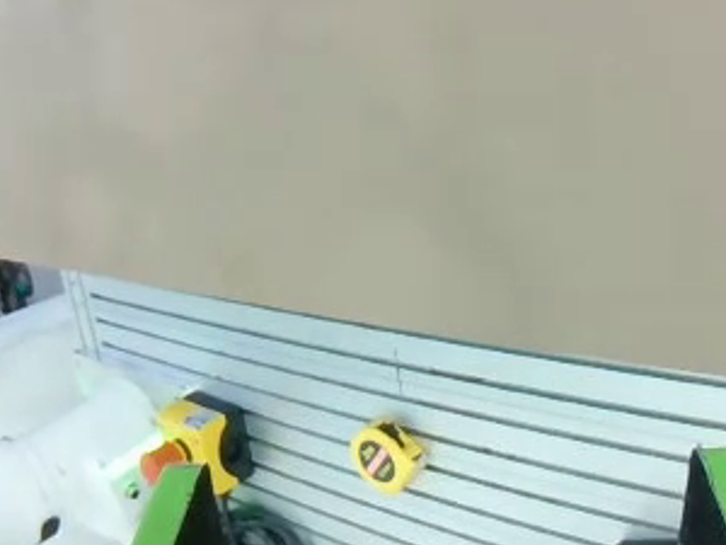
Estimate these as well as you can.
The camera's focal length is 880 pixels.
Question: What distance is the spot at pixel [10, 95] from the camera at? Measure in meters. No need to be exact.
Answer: 0.70

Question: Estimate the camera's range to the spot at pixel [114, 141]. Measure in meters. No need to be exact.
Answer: 0.62

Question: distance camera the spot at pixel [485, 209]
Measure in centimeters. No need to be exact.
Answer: 42

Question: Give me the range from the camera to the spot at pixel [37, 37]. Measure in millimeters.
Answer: 646

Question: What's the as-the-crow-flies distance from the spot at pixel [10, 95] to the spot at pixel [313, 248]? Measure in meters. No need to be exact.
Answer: 0.36

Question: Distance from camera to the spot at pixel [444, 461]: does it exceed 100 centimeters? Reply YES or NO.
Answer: NO

